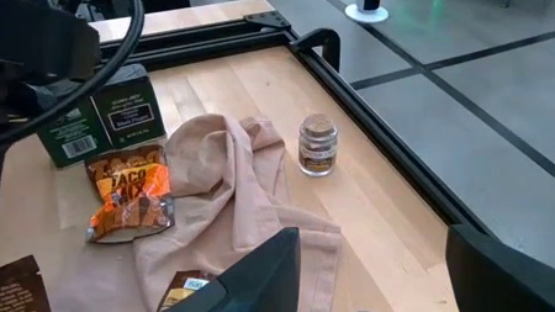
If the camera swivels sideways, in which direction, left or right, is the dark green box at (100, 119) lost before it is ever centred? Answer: right
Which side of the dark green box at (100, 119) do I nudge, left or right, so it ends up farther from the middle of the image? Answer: right
